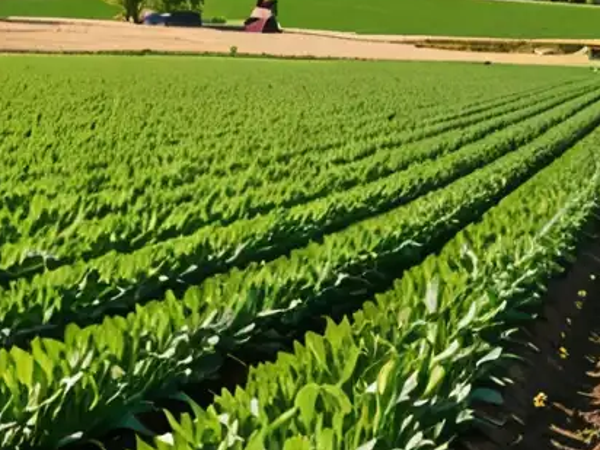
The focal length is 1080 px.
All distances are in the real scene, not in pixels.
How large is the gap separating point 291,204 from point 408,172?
419 cm

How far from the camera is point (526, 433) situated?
9.14 m

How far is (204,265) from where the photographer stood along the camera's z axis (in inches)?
521

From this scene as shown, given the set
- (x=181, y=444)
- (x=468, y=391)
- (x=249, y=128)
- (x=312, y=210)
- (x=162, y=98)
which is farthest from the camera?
(x=162, y=98)

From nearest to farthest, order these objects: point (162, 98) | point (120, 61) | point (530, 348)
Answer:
point (530, 348)
point (162, 98)
point (120, 61)

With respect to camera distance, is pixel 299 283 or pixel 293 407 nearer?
pixel 293 407

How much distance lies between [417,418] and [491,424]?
1.33 metres

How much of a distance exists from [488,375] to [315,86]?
4391 cm

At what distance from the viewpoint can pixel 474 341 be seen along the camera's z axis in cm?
899

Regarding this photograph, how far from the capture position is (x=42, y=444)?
7.37 metres

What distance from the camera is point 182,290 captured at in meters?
12.6

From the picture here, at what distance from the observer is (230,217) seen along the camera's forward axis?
1691 cm

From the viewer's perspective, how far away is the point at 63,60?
70.7m

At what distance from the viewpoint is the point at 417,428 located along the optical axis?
6.85 metres

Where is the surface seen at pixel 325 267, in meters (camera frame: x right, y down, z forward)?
(0.29, 0.46, 11.90)

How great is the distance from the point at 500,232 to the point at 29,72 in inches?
1800

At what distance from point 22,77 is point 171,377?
148ft

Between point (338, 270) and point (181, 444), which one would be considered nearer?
point (181, 444)

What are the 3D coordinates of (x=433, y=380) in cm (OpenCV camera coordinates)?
(93, 108, 748)

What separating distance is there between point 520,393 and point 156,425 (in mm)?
3237

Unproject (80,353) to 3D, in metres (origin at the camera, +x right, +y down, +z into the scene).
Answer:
(-1.58, 0.92, 8.12)

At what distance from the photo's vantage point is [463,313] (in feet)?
32.3

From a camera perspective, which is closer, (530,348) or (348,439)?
(348,439)
